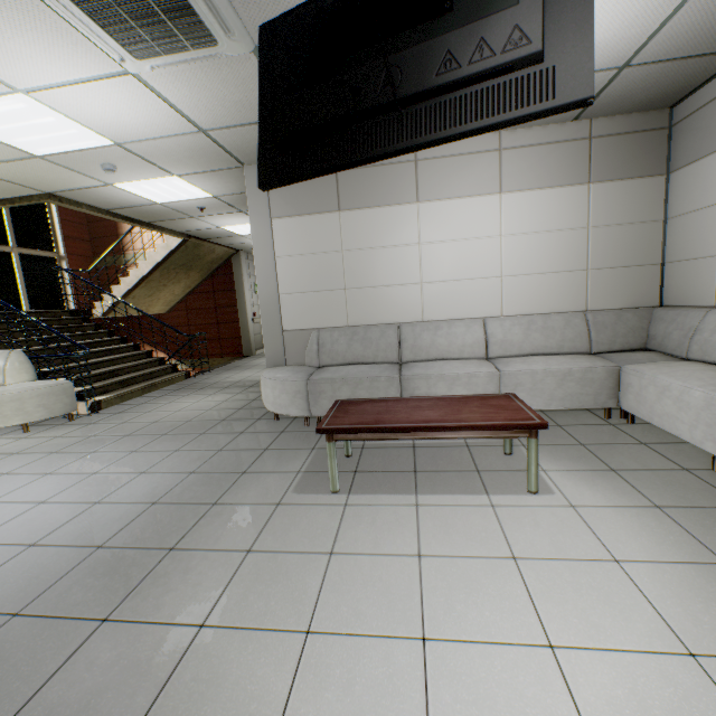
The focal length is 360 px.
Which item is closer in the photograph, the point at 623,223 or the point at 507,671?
the point at 507,671

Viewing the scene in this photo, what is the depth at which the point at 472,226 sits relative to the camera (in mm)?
4465

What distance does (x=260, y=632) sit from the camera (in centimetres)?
158

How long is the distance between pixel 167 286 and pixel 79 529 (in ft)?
29.0

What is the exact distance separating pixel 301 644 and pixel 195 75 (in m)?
3.86

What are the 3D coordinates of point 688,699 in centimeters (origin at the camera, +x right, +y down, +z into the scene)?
(112, 116, 121)

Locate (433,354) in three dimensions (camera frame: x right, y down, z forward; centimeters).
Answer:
(95, -5, 450)

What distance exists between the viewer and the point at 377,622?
1591mm

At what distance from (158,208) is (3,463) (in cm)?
446

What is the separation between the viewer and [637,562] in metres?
1.83

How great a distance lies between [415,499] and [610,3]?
3661mm

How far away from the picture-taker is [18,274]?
9.49 m

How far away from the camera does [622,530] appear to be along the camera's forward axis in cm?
207

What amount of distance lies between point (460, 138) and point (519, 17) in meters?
0.40

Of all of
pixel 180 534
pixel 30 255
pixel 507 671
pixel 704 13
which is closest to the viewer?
pixel 507 671

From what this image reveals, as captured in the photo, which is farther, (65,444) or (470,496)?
(65,444)

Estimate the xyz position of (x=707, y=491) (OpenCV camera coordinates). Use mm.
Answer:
(2327, 890, 2383)

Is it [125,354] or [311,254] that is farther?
[125,354]

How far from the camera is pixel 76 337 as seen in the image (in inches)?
290

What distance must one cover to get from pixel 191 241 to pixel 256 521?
26.8 feet

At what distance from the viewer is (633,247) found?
4266 millimetres

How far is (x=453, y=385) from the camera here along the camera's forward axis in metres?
3.91

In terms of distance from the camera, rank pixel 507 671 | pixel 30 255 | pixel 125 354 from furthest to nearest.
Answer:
pixel 30 255, pixel 125 354, pixel 507 671
